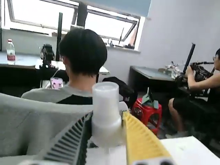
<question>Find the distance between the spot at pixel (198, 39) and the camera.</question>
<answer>8.6 feet</answer>
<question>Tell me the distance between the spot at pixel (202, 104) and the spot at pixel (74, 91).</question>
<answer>5.6 feet</answer>
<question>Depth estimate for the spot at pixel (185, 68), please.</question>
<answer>6.9 feet</answer>
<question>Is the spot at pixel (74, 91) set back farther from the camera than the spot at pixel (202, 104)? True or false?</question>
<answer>False</answer>
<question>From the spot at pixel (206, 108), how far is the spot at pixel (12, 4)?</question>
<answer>7.8 feet</answer>
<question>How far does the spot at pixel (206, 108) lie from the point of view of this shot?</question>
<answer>5.5 feet</answer>
